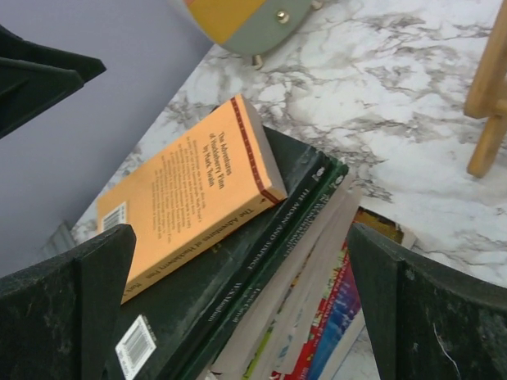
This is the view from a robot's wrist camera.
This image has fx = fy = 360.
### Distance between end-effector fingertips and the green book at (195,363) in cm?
~13.9 cm.

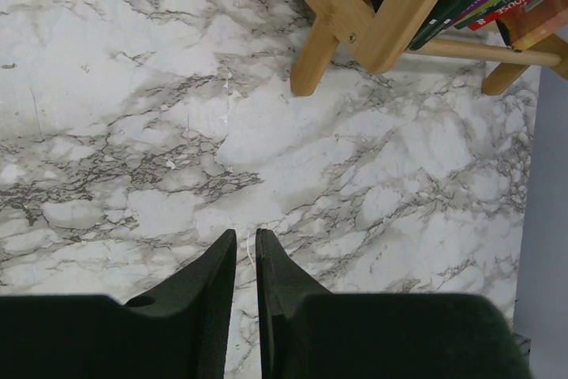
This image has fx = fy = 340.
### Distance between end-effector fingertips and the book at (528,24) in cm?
~38.0 cm.

